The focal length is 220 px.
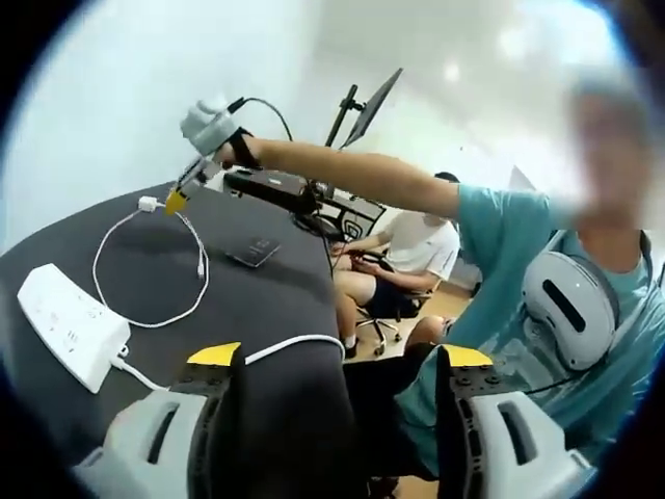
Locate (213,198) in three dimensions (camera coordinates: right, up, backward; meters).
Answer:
(-0.459, 0.195, -0.713)

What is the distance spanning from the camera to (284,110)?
1.813 meters

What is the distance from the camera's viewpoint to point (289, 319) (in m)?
0.323

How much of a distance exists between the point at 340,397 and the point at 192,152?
1.031 meters

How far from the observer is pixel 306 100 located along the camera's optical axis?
200.2cm

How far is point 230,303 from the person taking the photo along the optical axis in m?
0.300

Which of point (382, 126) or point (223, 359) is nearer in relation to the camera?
point (223, 359)

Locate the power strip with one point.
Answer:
(71,324)

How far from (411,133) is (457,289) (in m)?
2.528

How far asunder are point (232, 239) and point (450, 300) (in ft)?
9.996

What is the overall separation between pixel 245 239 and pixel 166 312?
31.6 cm

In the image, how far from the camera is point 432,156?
2.436 m

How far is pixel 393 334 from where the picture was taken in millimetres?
1630

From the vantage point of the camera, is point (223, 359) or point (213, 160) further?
point (213, 160)

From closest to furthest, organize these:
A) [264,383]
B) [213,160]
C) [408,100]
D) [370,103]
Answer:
[264,383], [213,160], [370,103], [408,100]

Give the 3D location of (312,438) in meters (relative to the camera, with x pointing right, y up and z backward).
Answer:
(-0.024, -0.187, -0.158)

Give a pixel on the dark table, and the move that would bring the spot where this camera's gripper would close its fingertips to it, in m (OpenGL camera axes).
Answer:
[270,301], offset (-0.106, -0.035, -0.220)

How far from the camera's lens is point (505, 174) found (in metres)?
2.586

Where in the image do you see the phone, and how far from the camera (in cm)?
(256, 251), 48.5 cm

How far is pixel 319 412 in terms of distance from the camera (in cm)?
19.2
